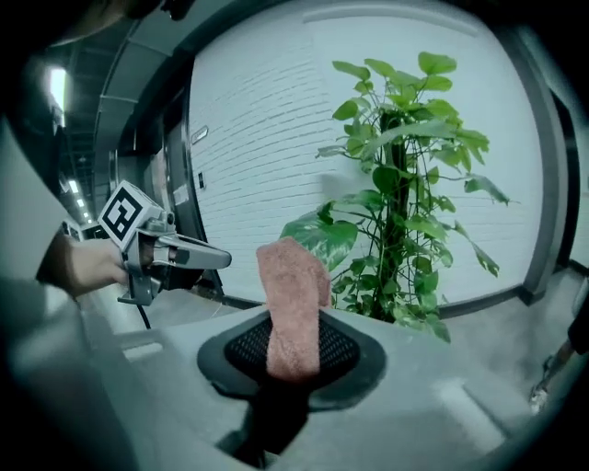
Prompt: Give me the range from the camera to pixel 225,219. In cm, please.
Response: 115.7 centimetres

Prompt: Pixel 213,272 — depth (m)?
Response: 1.383 metres

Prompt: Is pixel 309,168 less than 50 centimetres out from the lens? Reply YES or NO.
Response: NO

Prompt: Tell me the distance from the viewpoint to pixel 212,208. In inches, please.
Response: 46.2 inches

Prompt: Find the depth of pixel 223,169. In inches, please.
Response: 40.2 inches

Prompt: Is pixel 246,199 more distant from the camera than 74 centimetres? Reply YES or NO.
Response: YES

